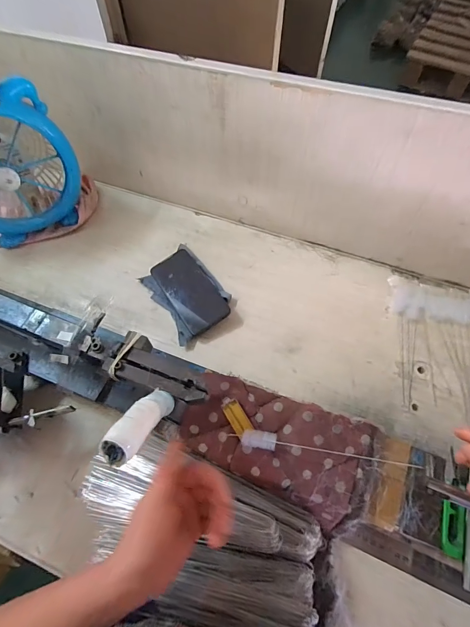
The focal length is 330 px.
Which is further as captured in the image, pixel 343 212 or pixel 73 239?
pixel 73 239

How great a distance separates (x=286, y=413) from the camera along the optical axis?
428 millimetres

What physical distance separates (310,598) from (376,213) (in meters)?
0.529

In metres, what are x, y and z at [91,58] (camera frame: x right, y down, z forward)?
(-0.214, -0.381, 0.482)

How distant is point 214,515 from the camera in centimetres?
29.5

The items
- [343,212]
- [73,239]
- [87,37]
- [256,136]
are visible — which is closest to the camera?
[256,136]

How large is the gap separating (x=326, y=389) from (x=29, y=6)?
3.581 feet

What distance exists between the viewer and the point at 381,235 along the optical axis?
57.0cm

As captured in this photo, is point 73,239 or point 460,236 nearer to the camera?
point 460,236

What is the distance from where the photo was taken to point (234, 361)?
1.750ft

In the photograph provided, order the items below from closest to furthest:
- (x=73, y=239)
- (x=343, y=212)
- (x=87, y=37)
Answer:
(x=343, y=212), (x=73, y=239), (x=87, y=37)

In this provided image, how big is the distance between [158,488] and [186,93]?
520 mm

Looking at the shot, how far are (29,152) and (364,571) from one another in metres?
0.865

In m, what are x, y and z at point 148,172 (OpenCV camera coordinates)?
(-0.174, -0.284, 0.654)

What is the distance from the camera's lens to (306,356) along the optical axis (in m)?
0.535

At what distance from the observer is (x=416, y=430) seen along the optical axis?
47.9 cm

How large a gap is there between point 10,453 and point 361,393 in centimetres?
51.4

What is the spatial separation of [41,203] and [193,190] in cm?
31.4

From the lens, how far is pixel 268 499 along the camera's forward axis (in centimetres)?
41.1

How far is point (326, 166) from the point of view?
49.4cm

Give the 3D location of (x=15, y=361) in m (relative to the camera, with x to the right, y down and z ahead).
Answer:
(-0.310, 0.067, 0.457)

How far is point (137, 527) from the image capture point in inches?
10.75
